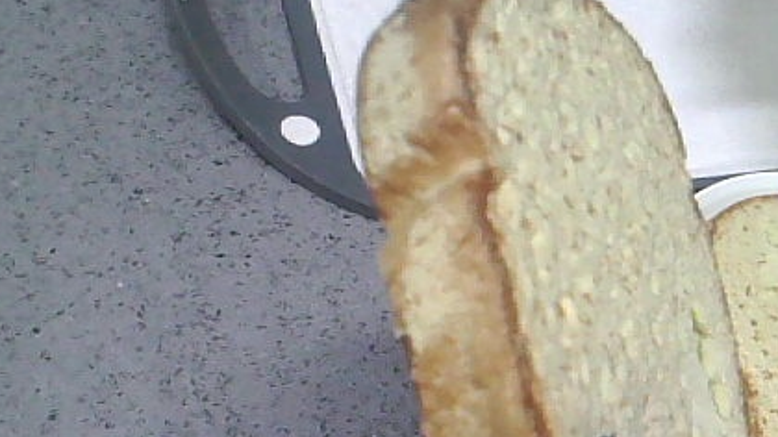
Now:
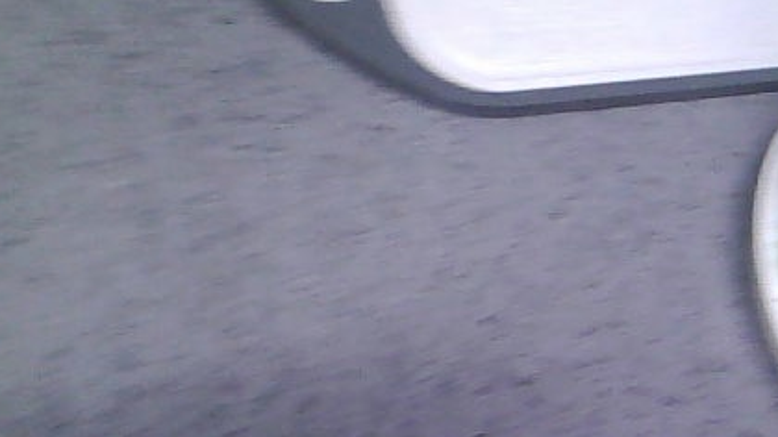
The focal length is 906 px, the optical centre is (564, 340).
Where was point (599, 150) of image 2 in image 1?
hidden
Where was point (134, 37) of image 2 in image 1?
[148, 177]
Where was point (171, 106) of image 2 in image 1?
[174, 226]
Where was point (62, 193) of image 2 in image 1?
[86, 291]
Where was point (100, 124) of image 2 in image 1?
[119, 240]
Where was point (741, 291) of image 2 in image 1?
hidden
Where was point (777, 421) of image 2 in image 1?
out of view
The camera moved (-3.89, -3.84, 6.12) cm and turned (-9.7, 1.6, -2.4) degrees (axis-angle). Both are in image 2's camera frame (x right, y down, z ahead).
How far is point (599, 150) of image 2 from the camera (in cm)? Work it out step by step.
Same point in image 1: hidden, so can't triangulate
Depth by eye: about 30.8 cm
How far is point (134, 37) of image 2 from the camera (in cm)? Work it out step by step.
Same point in image 1: (148, 177)
Lens distortion: small
Corrected for the turn = (148, 177) rotated by (9.7, -1.6, 2.4) degrees = (107, -11)
Disparity in y = -11 - 37 = -48 px
Pixels from centre = -11 - 340 = -351 px
Depth = (focal length * move down - pixels from centre * move ahead) / disparity = (906 * (-3.84) - (-351) * 6.12) / (-48) = (-3479.04 - (-2148.12)) / (-48) = -1330.92 / (-48) = 27.7 cm
